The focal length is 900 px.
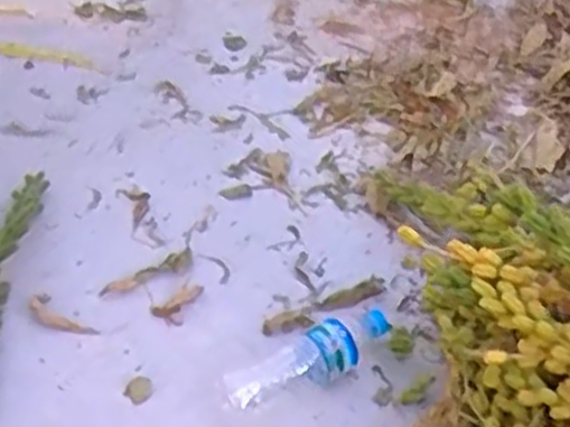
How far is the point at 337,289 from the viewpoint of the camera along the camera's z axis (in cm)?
109.9

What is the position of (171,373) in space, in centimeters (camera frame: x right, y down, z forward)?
(-12.6, 17.9, 99.9)

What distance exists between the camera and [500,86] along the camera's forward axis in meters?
1.476

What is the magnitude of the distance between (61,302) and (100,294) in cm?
4.5

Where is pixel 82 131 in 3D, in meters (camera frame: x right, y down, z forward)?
(-0.294, -0.118, 1.341)

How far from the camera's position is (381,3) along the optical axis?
169.5 cm

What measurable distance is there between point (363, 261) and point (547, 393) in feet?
1.228

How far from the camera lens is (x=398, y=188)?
48.10 inches

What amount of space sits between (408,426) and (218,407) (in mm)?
204

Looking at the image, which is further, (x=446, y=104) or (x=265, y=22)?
(x=265, y=22)

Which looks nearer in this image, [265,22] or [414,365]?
[414,365]

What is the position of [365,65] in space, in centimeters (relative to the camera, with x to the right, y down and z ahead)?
(13.4, -24.3, 149.5)

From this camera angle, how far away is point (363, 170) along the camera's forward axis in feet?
4.175

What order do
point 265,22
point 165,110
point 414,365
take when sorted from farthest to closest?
point 265,22
point 165,110
point 414,365

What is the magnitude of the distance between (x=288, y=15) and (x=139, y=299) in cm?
72.2

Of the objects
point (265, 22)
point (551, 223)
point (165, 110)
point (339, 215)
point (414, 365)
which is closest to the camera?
point (551, 223)

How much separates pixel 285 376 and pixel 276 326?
0.104 metres

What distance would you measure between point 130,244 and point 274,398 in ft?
1.023

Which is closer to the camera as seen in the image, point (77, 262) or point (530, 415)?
point (530, 415)

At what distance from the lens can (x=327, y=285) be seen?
1.105 metres

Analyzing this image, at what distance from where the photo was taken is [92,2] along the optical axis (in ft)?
5.281

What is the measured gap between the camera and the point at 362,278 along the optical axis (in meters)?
1.120

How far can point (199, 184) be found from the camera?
4.110 ft
